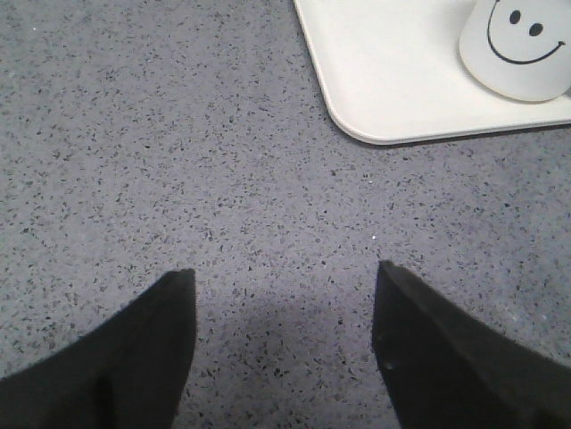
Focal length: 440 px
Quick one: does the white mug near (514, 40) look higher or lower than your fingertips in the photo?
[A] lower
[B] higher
B
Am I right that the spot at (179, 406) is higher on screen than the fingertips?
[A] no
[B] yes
A
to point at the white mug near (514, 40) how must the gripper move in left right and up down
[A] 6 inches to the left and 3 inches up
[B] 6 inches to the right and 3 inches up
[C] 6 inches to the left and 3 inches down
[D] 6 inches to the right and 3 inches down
B
